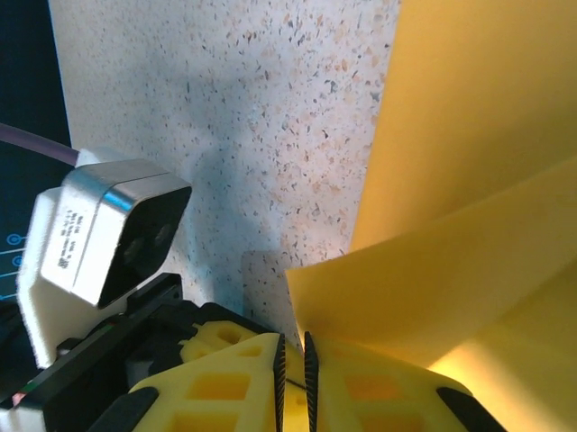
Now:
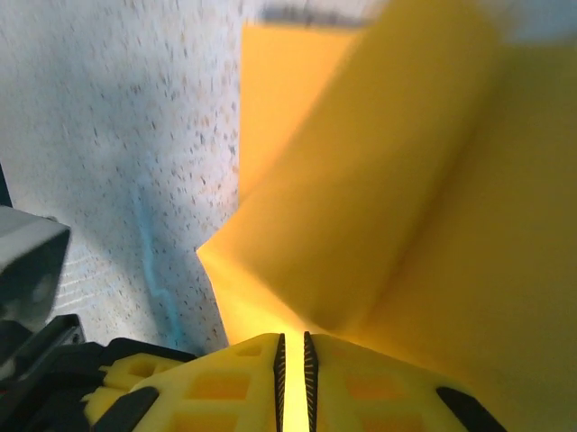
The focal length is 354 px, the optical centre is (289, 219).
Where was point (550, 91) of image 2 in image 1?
out of view
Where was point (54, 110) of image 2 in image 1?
[140, 67]
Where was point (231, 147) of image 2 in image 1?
[373, 94]
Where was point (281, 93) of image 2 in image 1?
[468, 23]
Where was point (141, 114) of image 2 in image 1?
[253, 64]
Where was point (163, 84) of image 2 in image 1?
[289, 27]
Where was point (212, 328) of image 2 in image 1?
hidden
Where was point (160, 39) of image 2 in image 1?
out of view
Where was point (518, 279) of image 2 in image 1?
out of view
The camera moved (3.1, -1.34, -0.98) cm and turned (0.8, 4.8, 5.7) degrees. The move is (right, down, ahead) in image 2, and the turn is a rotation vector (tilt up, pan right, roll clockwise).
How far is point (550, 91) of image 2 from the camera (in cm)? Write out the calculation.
Same point in image 1: out of view, so can't triangulate
Depth ≈ 5.5 cm
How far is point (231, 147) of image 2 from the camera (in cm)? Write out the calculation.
Same point in image 1: (373, 94)
Lens distortion: small
Without the rotation = (373, 94) rotated by (-0.8, -4.8, -5.7) degrees = (330, 95)
Disparity in x = 330 - 231 = 99 px
Pixels from centre = 330 - 289 = 41 px
Depth = (focal length · move right - pixels from centre · move ahead) / disparity = (354 · 3.1 - 41 · (-0.98)) / 99 = (1097.4 - (-40.18)) / 99 = 1137.58 / 99 = 11.5 cm
